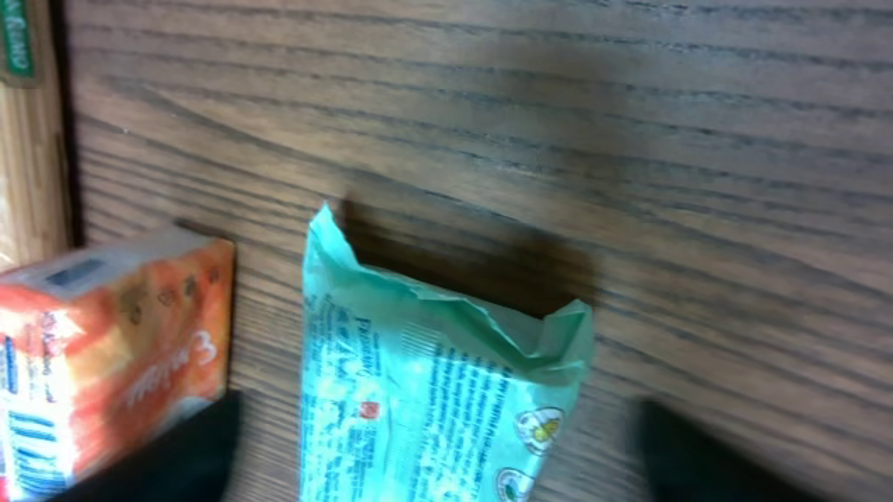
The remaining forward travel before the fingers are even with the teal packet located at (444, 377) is 1 cm.
